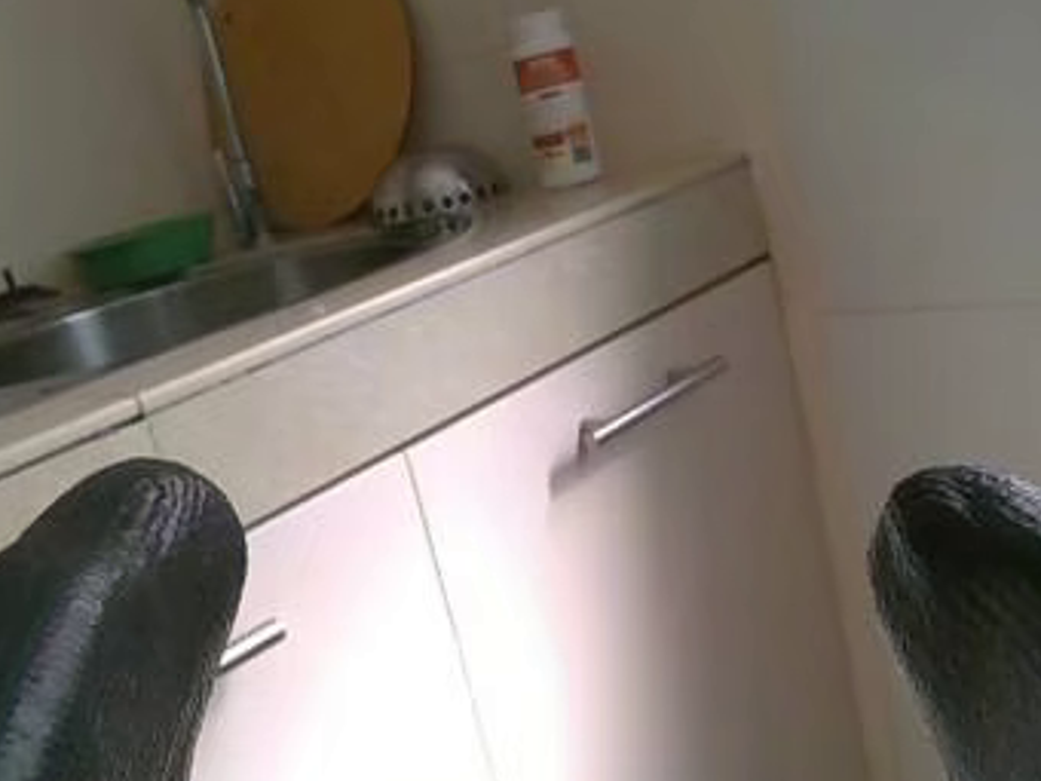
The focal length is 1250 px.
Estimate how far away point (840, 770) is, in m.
1.003
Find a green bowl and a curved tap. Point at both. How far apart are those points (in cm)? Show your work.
Green bowl: at (139, 249), depth ≈ 107.0 cm
Curved tap: at (221, 84), depth ≈ 115.8 cm
Offset across the image ≈ 17.2 cm
Depth offset = 115.8 − 107.0 = 8.8 cm
Total distance = √(offset across the image² + depth offset²) = √(17.2² + 8.8²) = 19.3 cm
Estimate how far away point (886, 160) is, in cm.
83.6
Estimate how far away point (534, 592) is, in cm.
75.7
